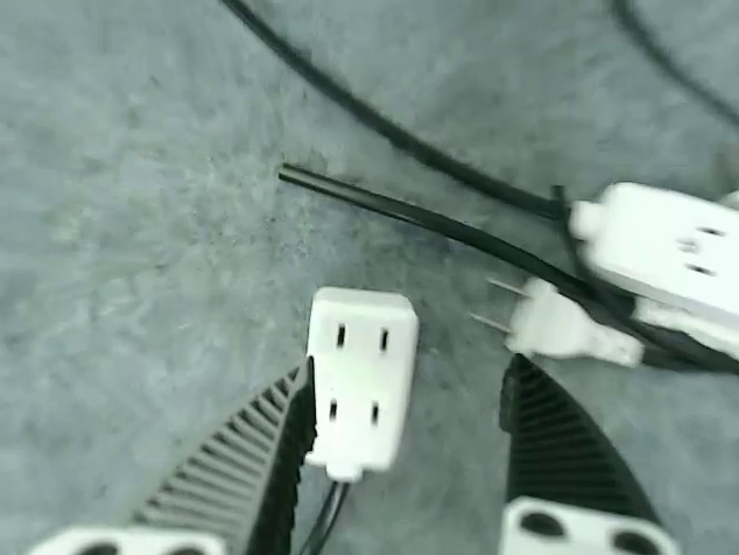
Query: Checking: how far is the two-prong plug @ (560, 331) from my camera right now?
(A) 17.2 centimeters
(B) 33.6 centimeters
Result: A
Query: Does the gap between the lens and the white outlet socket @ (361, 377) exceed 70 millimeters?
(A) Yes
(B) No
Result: A
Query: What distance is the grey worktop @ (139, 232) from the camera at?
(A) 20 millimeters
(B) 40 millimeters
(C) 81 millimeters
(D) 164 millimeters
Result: D
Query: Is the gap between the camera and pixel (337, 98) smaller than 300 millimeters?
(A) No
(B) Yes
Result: B
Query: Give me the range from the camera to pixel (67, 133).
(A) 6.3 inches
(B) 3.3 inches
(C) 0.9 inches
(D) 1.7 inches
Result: A
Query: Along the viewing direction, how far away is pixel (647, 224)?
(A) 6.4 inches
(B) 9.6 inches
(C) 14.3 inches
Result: A
